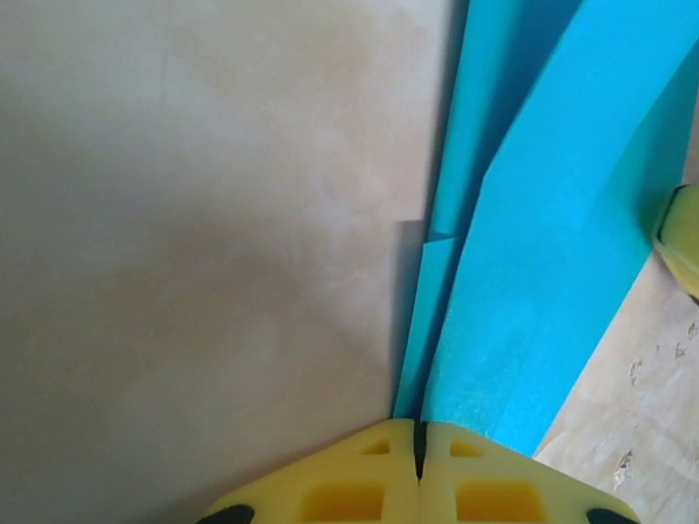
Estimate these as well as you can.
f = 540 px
Moving straight along its axis, the tool tip reaches the level of the paper plane located at x=561, y=236 after 2 cm.
Measured sideways from the fingers, the position of the paper plane located at x=561, y=236 is 3 cm to the right.
